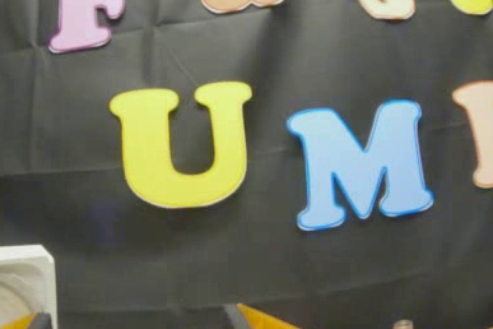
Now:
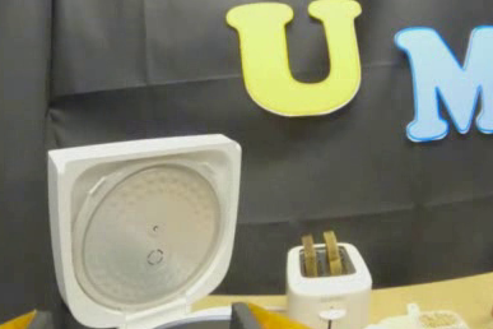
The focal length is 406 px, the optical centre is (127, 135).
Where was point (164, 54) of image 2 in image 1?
[48, 141]
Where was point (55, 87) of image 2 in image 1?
out of view
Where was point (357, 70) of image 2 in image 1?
[243, 159]
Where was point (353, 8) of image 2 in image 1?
[243, 92]
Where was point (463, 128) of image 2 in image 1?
[363, 213]
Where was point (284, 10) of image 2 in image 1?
[170, 97]
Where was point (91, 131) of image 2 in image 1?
out of view
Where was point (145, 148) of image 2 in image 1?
out of view
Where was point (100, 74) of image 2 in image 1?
out of view
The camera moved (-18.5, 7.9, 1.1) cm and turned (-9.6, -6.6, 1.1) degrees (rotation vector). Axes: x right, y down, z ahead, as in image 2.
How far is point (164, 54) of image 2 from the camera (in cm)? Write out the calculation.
In image 1: (48, 141)
Lens distortion: too large to triangulate
Depth ≈ 105.7 cm
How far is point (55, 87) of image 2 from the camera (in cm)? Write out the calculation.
In image 1: out of view, so can't triangulate
Depth ≈ 117.8 cm
